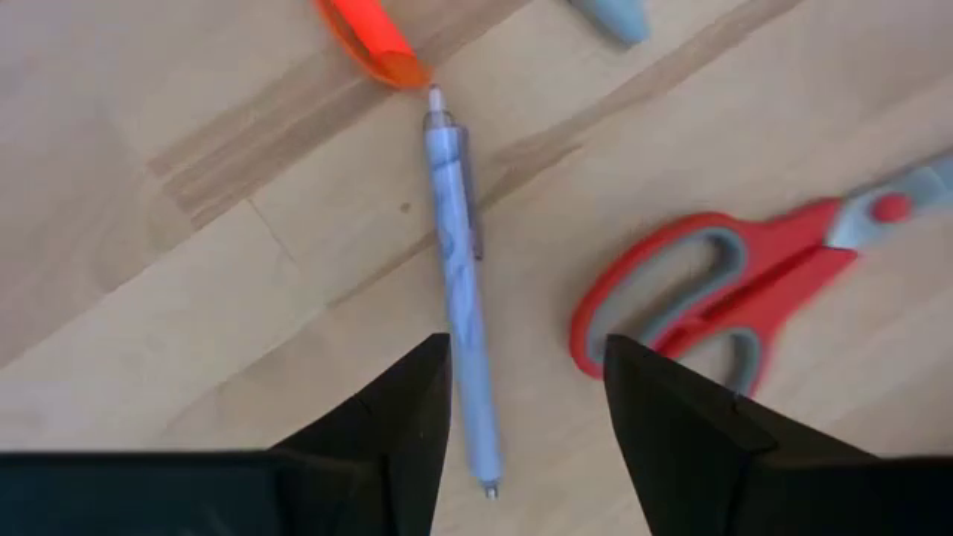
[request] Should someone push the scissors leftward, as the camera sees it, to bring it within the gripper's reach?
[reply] yes
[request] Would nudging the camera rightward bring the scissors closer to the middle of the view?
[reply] yes
